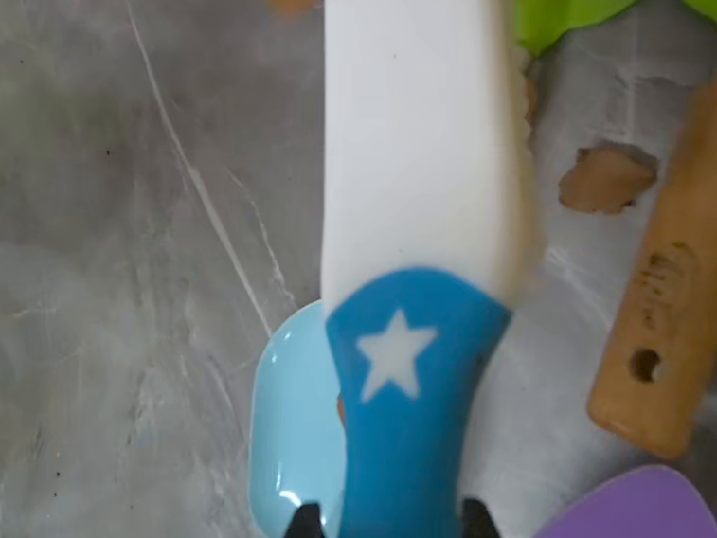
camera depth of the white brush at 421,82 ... 10.3 cm
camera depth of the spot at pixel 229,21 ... 28.2 cm
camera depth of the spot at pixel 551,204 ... 18.6 cm
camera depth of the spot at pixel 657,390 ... 13.6 cm
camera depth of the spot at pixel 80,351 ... 33.8 cm
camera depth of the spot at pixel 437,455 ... 8.4 cm
